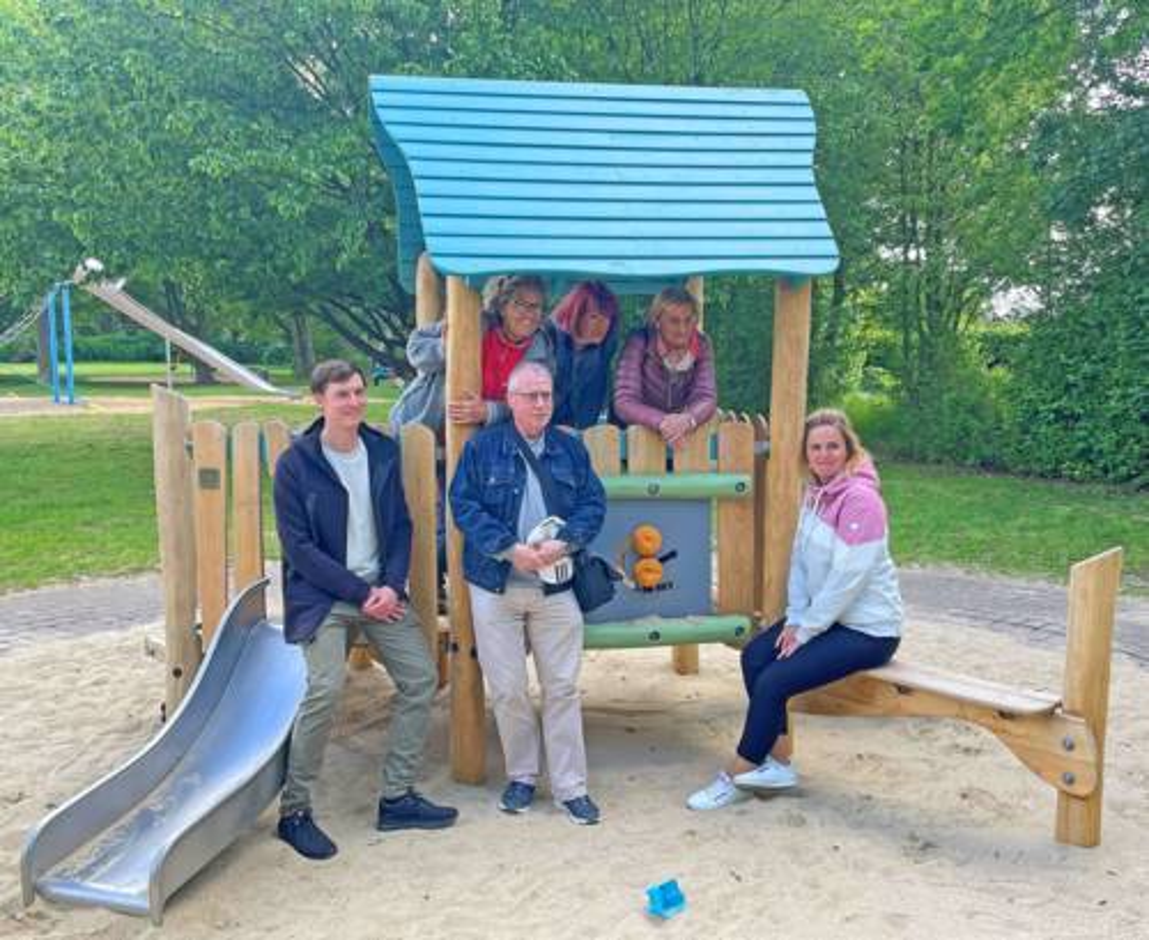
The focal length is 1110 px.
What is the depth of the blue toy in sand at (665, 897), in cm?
351.9
